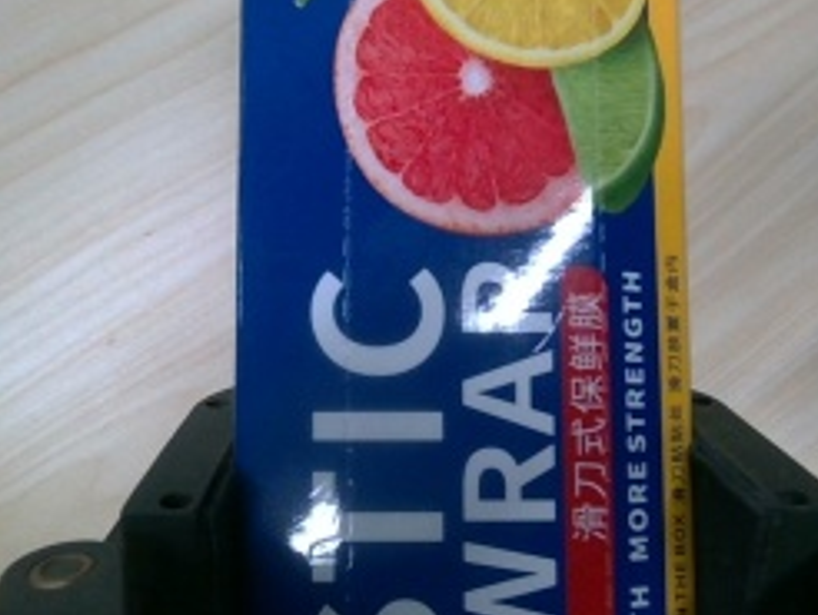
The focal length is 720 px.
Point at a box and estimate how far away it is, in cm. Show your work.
Pixel: (463, 393)
Opposite edges: (237, 388), (686, 388)
Apparent span = 686 - 237 = 449 px
Real span ≈ 5.2 cm
Distance from the camera = focal length · real span / apparent span = 720 · 5.2 / 449 = 8.3 cm
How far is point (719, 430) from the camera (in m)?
0.087
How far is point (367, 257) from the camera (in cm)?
8.2
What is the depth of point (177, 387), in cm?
23.4
